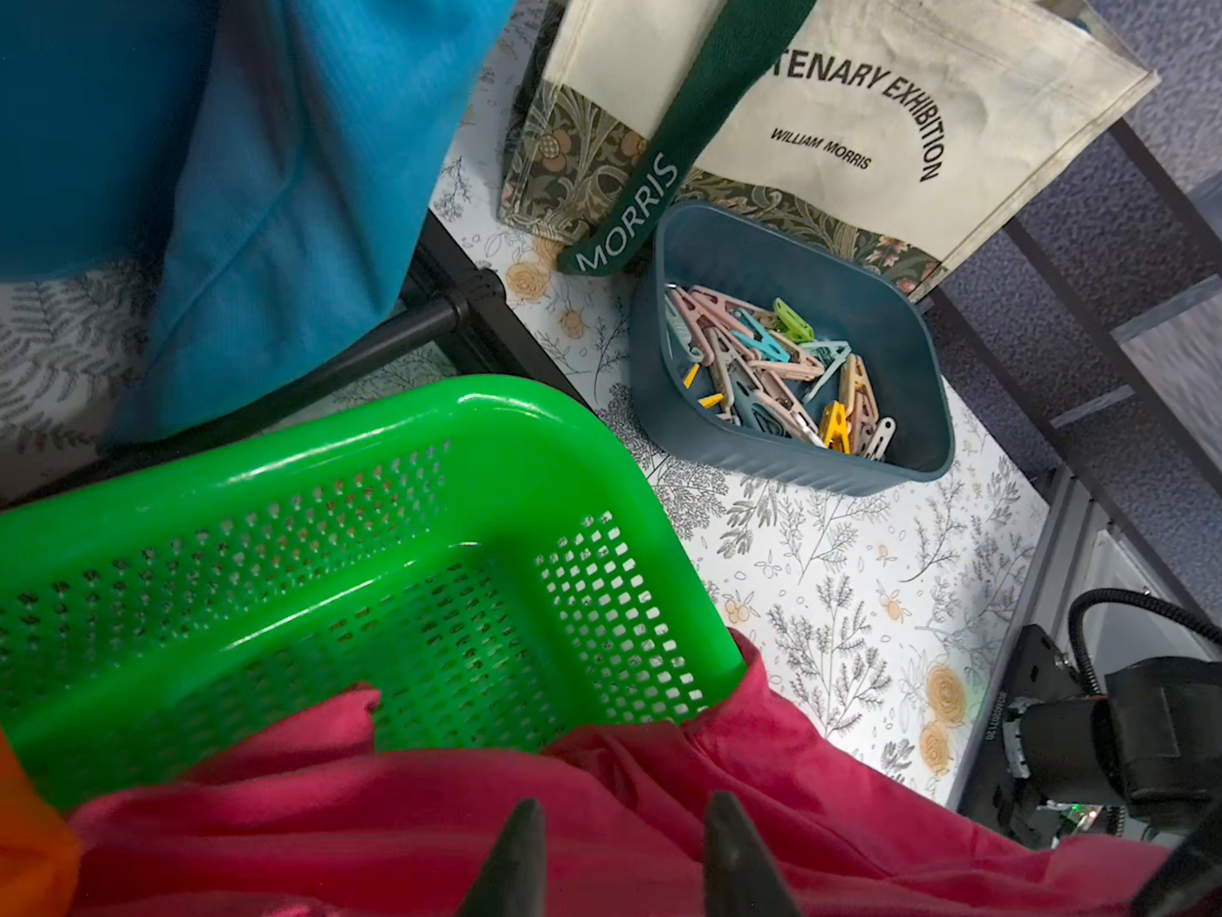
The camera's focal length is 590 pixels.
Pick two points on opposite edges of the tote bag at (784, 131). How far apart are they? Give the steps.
True span ≈ 36.9 cm
Edge pixels: (511, 131), (1101, 131)
Apparent span = 1101 - 511 = 590 px
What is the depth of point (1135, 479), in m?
0.580
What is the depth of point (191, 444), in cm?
24.4
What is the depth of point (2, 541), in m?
0.154
